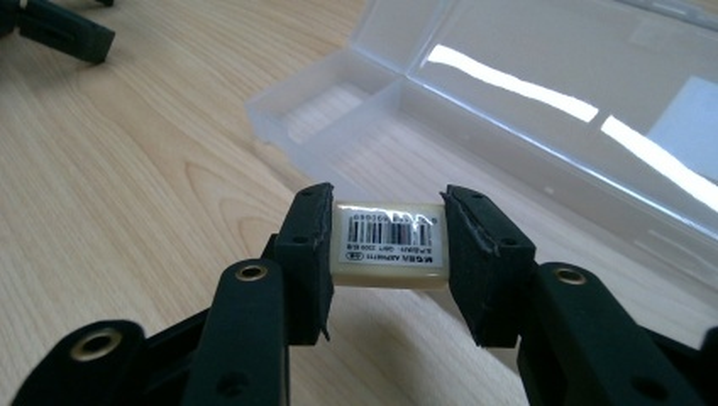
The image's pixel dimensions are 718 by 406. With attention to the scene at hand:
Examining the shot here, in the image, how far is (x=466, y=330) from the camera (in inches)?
5.10

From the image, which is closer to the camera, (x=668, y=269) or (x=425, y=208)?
(x=425, y=208)

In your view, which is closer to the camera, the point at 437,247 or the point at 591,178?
the point at 437,247

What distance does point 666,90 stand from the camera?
5.72 inches

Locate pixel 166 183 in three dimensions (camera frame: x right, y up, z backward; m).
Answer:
(-0.089, 0.009, -0.170)

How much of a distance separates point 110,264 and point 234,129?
8.6 centimetres

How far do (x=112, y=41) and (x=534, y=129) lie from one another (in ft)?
0.801

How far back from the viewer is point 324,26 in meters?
0.257

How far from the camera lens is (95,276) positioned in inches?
5.56

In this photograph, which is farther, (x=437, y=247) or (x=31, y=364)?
(x=31, y=364)

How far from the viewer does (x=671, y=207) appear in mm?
145

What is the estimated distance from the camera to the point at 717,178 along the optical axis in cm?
13.9

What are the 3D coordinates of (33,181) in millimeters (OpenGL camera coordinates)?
(-151, 10, -170)

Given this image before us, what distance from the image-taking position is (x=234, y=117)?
0.198m

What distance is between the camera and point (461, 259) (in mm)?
86

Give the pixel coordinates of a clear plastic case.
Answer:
(542, 127)

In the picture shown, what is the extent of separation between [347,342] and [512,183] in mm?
104

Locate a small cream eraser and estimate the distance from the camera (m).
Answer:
(388, 247), 0.093 m

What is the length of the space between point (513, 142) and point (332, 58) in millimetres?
111
